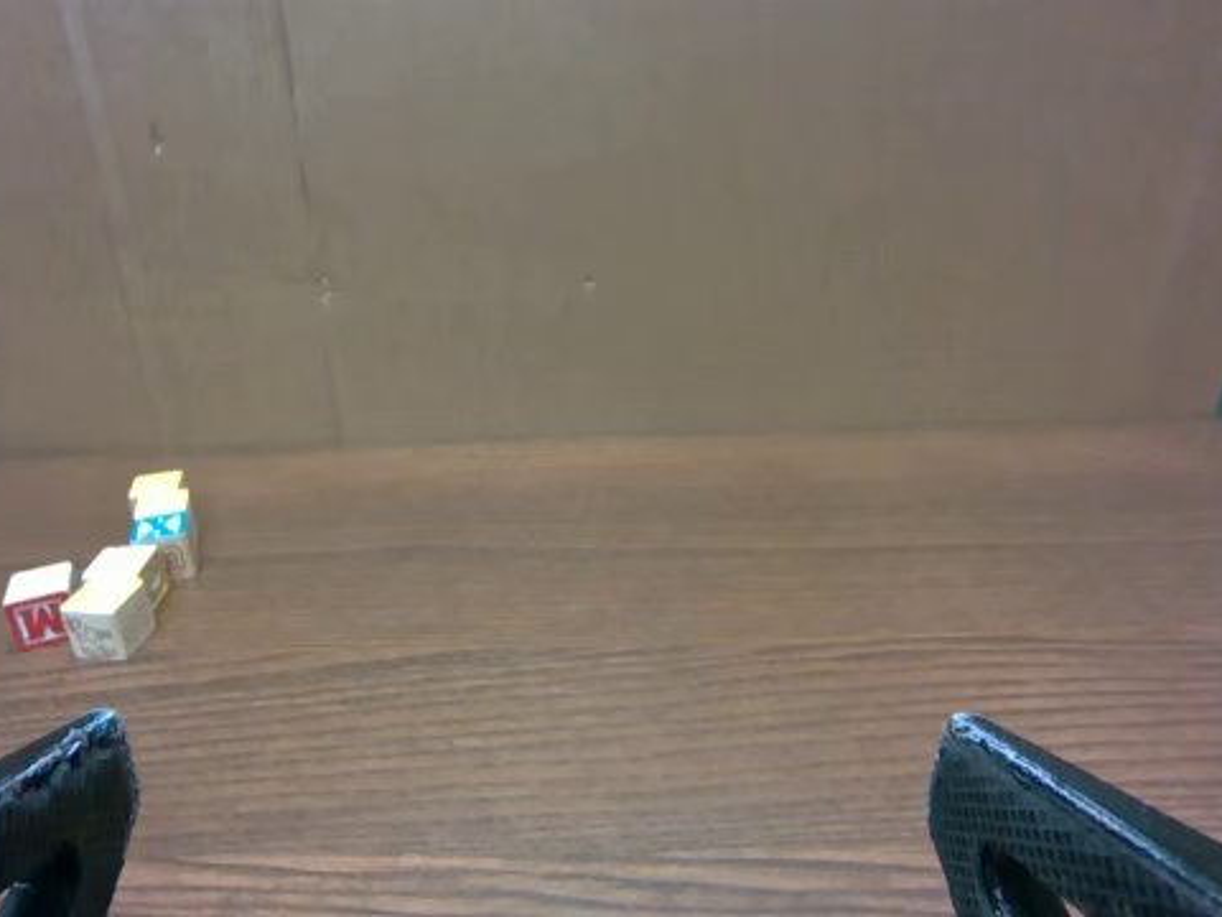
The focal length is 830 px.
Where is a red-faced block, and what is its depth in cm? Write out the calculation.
Position in the image: (39, 587)
Endpoints: (35, 570), (50, 645)
Size in pixels = √((50 − 35)² + (645 − 570)²) = 76 px
Physical size ≈ 4.0 cm
Depth = focal length × physical size ÷ size in pixels = 830 × 4.0 ÷ 76 = 43.7 cm
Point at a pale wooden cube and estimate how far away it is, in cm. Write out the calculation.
Position in the image: (108, 610)
Endpoints: (96, 578), (123, 657)
Size in pixels = √((123 − 96)² + (657 − 578)²) = 83 px
Physical size ≈ 4.4 cm
Depth = focal length × physical size ÷ size in pixels = 830 × 4.4 ÷ 83 = 44.0 cm
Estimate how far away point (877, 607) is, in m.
0.42
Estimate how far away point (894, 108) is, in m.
0.53
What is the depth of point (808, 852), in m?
0.29
